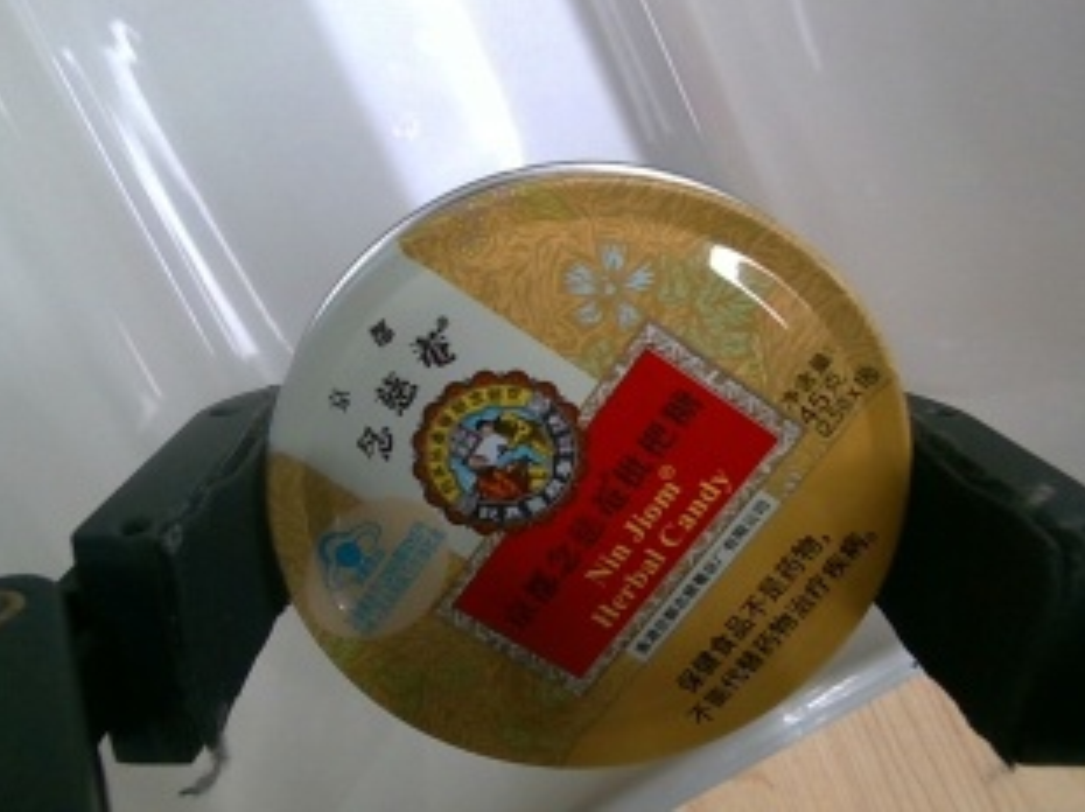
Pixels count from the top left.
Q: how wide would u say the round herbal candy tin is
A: Around 6.1 cm
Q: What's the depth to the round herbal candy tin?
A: Around 6.9 cm
